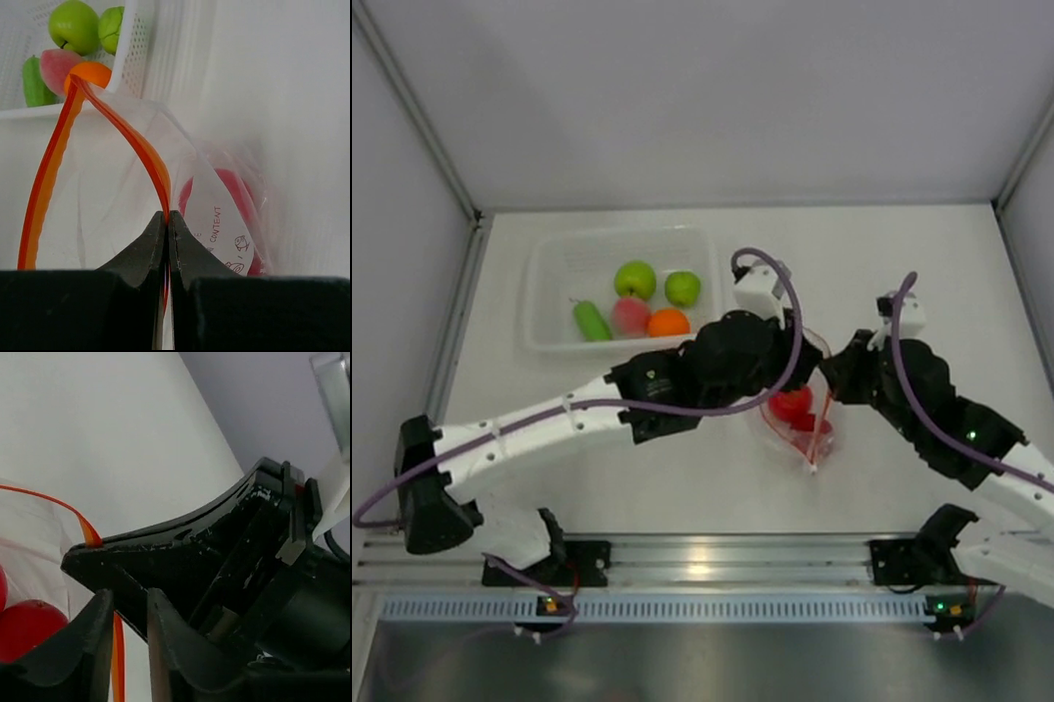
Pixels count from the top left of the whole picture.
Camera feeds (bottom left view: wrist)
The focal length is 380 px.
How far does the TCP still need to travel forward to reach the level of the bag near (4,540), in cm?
Around 18.8 cm.
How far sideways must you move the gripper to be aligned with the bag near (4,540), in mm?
Left by 134 mm.
